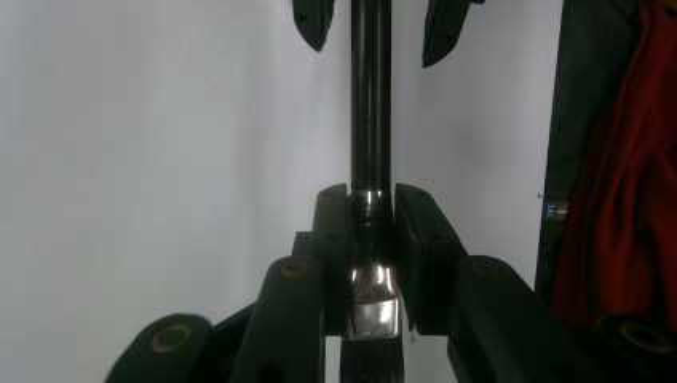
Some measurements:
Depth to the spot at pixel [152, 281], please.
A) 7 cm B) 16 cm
B
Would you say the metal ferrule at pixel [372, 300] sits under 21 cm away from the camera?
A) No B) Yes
B
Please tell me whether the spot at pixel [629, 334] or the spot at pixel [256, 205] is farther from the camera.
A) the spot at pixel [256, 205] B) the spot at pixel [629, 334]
A
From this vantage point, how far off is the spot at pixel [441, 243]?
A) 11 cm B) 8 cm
B
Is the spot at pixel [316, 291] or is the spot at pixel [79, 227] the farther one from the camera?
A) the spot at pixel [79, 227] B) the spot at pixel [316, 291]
A
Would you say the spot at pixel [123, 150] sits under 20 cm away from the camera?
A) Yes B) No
A
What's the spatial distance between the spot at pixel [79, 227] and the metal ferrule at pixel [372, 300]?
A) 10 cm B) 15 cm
B
